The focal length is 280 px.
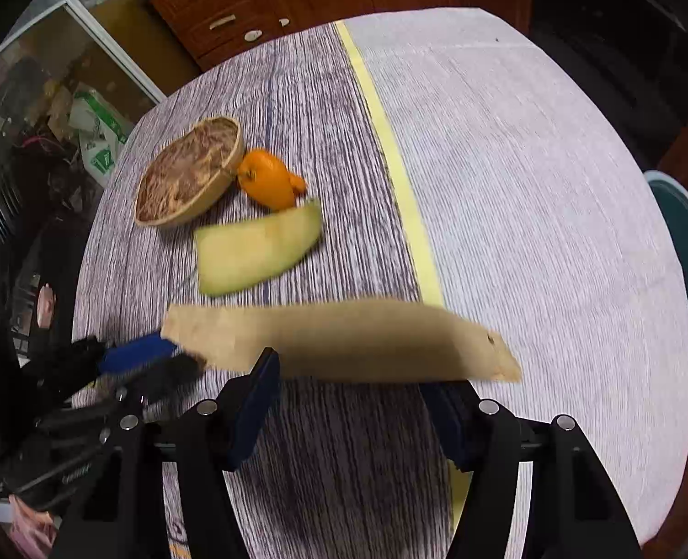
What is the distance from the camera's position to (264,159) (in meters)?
0.145

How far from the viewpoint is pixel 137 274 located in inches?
7.90

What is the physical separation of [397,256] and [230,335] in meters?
0.101

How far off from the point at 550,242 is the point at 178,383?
0.219 metres

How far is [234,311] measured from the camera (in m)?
0.154

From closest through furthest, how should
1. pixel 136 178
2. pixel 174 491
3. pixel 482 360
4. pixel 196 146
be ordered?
pixel 482 360 < pixel 174 491 < pixel 196 146 < pixel 136 178

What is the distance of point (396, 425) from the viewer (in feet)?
0.390

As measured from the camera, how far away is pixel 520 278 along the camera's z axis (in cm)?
12.3

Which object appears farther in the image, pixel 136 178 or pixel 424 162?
pixel 136 178

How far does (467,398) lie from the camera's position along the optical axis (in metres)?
0.080

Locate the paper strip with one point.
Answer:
(343, 343)

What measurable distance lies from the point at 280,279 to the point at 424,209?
0.090 metres

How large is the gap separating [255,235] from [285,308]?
47mm

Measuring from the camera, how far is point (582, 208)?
0.121 metres

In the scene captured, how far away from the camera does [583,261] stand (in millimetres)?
114

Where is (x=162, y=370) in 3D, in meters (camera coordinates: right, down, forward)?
(-0.097, 0.048, 0.122)

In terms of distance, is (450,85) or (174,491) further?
(450,85)

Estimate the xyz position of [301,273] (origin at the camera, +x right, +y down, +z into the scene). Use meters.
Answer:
(-0.024, -0.003, 0.156)
